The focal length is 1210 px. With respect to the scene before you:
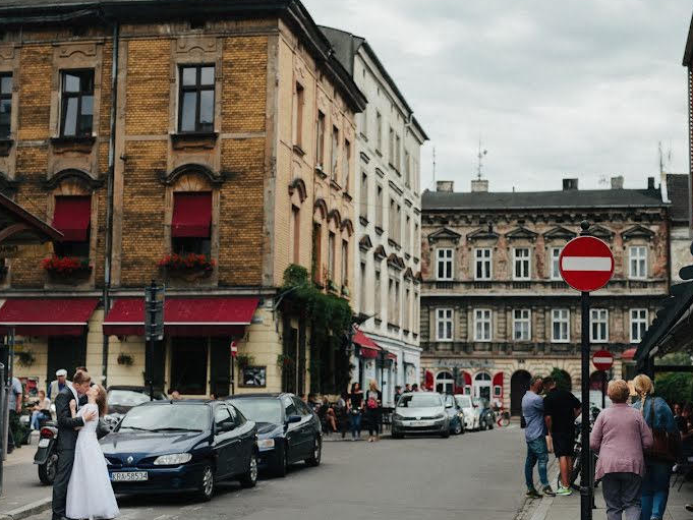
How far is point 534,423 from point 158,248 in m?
20.7

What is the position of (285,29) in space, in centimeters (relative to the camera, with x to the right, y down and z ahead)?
(-191, -724, 3792)

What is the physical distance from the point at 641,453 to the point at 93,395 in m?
6.84

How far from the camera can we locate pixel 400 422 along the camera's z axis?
1573 inches

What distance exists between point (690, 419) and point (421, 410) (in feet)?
50.0

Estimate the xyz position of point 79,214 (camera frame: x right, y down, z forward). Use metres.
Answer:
(-8.41, -1.45, 38.48)

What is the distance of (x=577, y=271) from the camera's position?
11.4 meters

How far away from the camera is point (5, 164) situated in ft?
129

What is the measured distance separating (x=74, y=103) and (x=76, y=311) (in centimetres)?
680

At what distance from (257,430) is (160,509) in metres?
5.43

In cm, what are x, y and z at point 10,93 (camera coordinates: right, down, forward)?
(-1085, -540, 3943)

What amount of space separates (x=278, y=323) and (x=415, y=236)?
29.5 m

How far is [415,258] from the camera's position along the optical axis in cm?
6529

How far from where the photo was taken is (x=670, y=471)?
14209 millimetres

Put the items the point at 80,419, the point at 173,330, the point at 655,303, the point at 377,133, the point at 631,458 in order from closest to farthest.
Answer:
the point at 631,458 < the point at 80,419 < the point at 173,330 < the point at 377,133 < the point at 655,303

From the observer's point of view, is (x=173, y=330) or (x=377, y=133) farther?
(x=377, y=133)

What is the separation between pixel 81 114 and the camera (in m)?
38.9

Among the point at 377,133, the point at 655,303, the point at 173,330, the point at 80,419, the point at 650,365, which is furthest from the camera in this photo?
the point at 655,303

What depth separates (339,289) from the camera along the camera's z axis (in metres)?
46.0

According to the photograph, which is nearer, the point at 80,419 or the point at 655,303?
the point at 80,419

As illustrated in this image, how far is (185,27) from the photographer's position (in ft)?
124

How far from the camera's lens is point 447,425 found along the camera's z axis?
40.5 m

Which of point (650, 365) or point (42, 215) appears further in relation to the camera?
point (42, 215)
